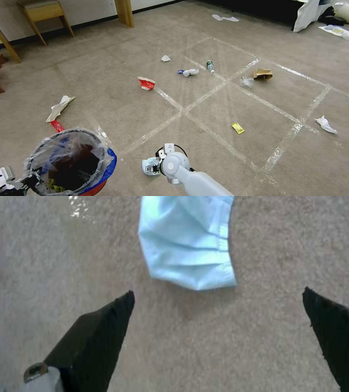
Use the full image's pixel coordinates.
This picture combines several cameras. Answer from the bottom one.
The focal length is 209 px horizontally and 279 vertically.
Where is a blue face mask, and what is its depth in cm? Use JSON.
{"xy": [189, 225], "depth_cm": 17.7}
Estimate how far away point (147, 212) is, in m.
0.172
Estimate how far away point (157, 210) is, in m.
0.170
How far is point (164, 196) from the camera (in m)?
0.166
